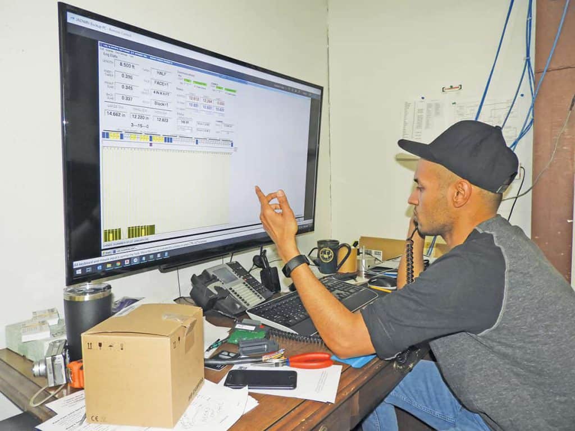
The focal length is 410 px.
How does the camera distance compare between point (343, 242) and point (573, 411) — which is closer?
point (573, 411)

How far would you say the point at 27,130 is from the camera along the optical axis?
1126 millimetres

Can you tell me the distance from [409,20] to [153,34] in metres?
1.46

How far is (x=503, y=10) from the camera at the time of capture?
188cm

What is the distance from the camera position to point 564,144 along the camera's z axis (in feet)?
5.76

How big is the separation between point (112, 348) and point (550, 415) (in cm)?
100

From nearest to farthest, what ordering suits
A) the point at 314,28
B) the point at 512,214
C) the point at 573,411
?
the point at 573,411, the point at 512,214, the point at 314,28

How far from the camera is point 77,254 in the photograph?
1.07 metres

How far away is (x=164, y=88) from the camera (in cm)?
125

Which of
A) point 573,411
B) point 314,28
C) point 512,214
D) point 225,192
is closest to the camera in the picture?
point 573,411

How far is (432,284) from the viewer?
949 millimetres

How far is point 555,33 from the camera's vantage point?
1.74 meters

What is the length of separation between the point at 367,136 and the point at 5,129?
172cm

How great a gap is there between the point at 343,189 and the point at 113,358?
1.83 meters

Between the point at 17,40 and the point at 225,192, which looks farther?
the point at 225,192

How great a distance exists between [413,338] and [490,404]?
29cm

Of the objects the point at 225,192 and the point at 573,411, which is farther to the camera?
the point at 225,192

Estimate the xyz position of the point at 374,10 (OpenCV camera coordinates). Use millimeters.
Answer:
(469, -1107, 2232)

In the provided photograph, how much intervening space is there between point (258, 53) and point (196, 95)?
0.68 m

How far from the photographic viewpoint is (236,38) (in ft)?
5.86

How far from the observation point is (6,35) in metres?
1.07

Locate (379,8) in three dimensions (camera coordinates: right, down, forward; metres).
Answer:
(0.50, -1.11, 2.21)

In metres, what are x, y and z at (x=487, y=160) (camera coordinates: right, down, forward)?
(0.54, -0.15, 1.11)
